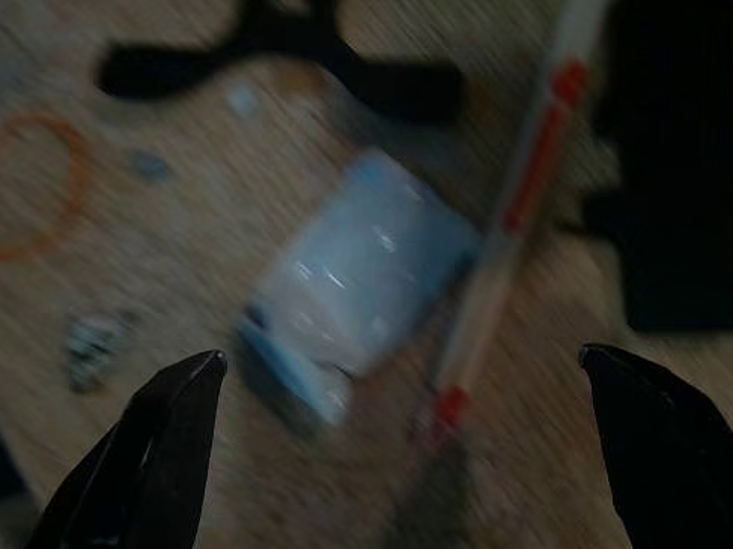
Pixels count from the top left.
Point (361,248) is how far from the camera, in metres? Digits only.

0.156

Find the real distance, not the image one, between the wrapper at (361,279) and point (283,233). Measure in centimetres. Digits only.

2.6

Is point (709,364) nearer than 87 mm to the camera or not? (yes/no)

No

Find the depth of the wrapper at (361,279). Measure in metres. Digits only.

0.155

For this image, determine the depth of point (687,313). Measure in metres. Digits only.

0.141

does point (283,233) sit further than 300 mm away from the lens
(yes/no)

No

